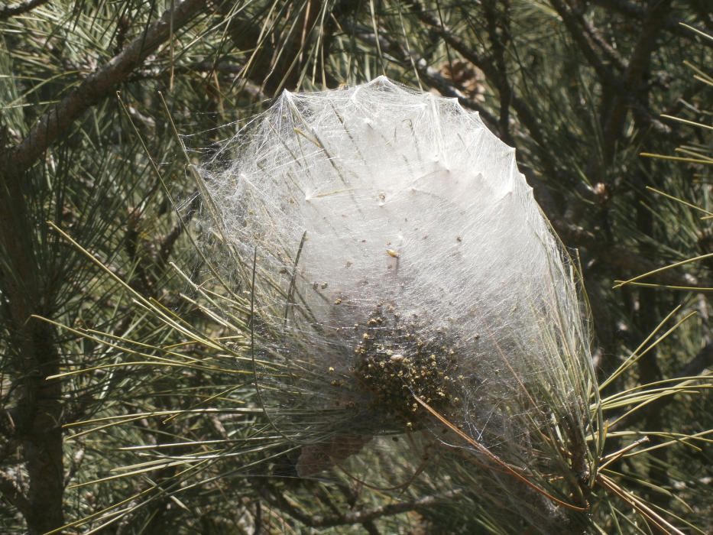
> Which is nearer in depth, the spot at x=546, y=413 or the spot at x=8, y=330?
spot at x=546, y=413
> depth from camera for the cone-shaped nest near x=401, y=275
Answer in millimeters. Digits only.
459
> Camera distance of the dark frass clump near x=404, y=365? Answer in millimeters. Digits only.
444
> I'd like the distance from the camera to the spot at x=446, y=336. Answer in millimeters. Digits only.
454
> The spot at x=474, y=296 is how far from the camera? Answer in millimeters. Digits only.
460
